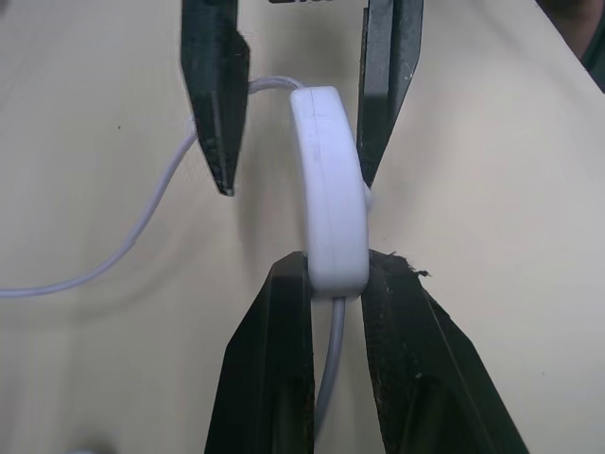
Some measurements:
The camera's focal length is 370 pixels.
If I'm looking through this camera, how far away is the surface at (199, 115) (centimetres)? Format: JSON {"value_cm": 10.6}
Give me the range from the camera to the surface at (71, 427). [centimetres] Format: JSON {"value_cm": 15.7}
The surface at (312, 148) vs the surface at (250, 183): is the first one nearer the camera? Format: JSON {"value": true}
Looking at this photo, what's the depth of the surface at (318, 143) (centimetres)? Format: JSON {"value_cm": 8.6}
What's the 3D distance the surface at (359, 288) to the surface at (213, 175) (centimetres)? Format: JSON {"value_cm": 5.9}
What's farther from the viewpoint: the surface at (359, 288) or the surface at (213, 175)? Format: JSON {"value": "surface at (213, 175)"}
